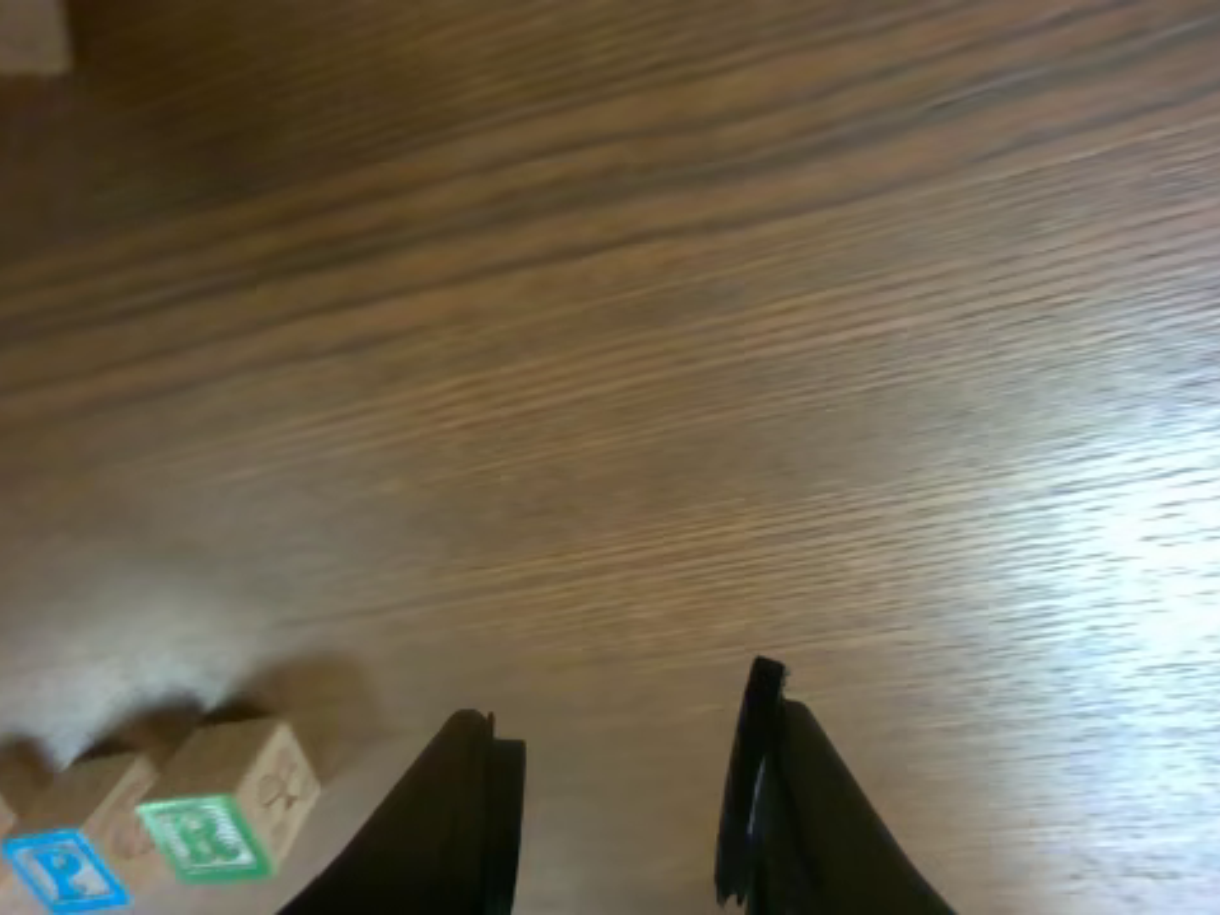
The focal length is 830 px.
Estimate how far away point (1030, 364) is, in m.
0.17
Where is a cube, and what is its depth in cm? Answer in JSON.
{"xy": [230, 801], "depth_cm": 21.0}
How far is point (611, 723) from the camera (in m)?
0.22
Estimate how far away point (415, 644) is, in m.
0.22
